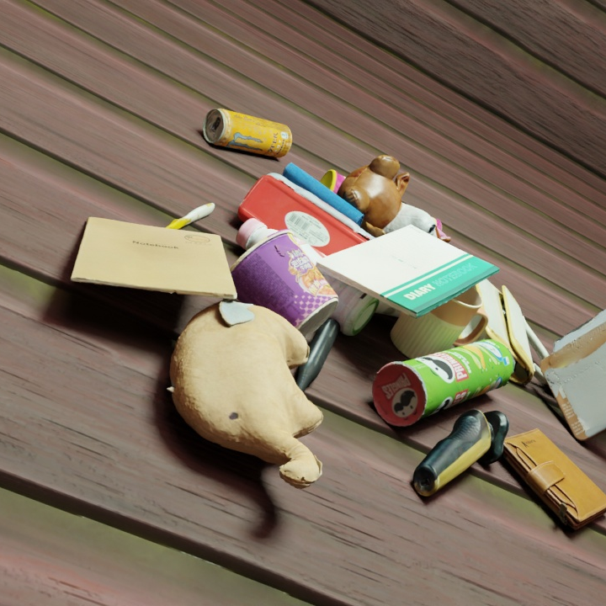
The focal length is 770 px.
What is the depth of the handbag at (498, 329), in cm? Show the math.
Endpoints: (477, 283), (543, 385)
True span ≈ 18.2 cm
Span in pixels = sqrt((543 - 477)^2 + (385 - 283)^2) = 121 px
Distance from the camera = focal length * true span / span in pixels = 770 * 18.2 / 121 = 115.8 cm
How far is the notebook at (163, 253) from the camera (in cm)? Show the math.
Endpoints: (78, 248), (230, 266)
True span ≈ 15.8 cm
Span in pixels = sqrt((230 - 78)^2 + (266 - 248)^2) = 153 px
Distance from the camera = focal length * true span / span in pixels = 770 * 15.8 / 153 = 79.5 cm
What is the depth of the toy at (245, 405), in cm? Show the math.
Endpoints: (285, 318), (286, 482)
True span ≈ 14.7 cm
Span in pixels = sqrt((286 - 285)^2 + (482 - 318)^2) = 164 px
Distance from the camera = focal length * true span / span in pixels = 770 * 14.7 / 164 = 69.0 cm
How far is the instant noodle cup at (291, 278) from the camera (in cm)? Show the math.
Endpoints: (244, 250), (331, 314)
True span ≈ 12.1 cm
Span in pixels = sqrt((331 - 244)^2 + (314 - 250)^2) = 108 px
Distance from the camera = focal length * true span / span in pixels = 770 * 12.1 / 108 = 86.3 cm
